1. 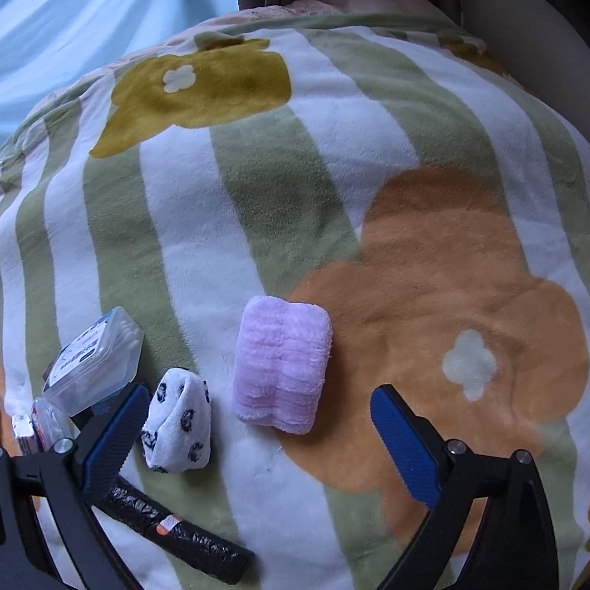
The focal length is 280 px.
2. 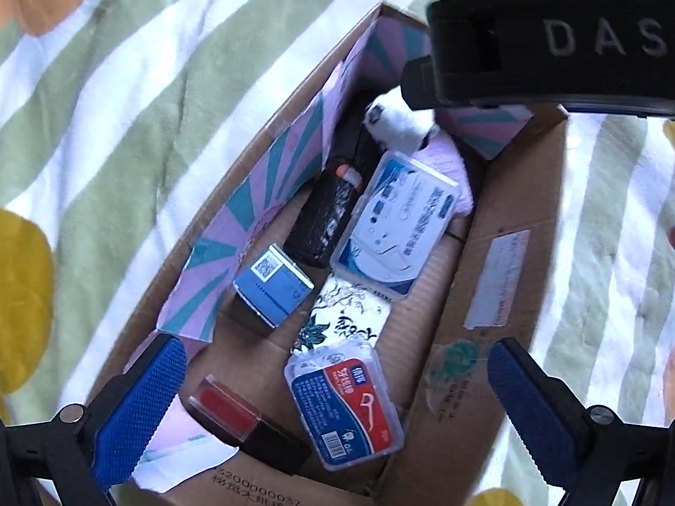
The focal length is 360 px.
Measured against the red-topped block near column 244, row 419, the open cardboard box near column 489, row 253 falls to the right in the image.
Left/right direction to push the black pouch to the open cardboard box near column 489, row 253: right.
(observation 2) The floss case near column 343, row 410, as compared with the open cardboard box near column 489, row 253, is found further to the left in the image.
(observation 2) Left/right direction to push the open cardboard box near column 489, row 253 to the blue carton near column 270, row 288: left.
